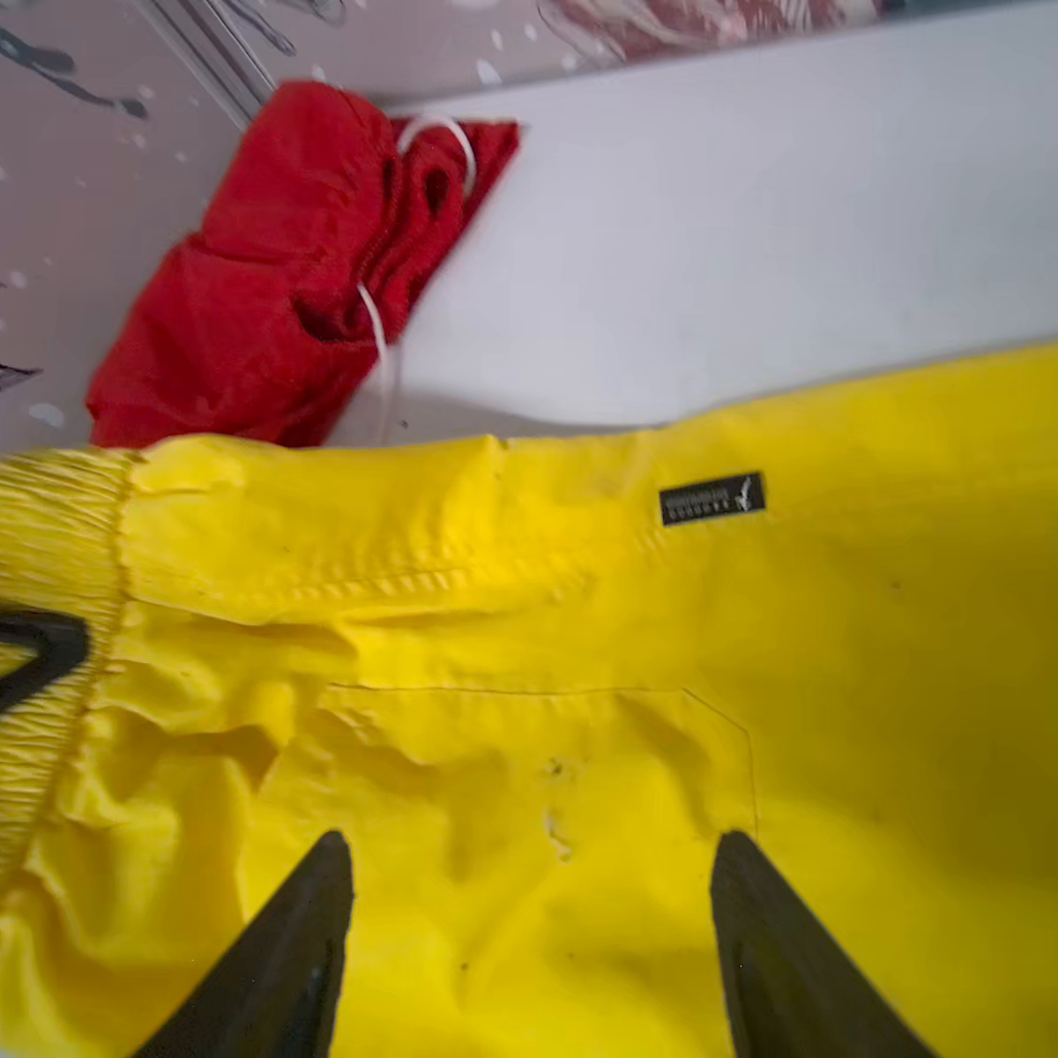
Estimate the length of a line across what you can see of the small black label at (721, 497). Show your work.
Physical size ≈ 3.9 cm
Edges: (661, 508), (763, 490)
Size in pixels = √((763 - 661)² + (508 - 490)²) = 104 px
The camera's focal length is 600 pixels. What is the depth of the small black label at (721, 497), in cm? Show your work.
Distance = focal length × physical size / size in pixels = 600 × 3.9 / 104 = 22.5 cm
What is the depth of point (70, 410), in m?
0.536
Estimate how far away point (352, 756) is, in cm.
22.5
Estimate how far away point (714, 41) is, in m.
0.386
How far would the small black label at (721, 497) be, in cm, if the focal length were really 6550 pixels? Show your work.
Distance = focal length × physical size / size in pixels = 6550 × 3.9 / 104 = 245.6 cm
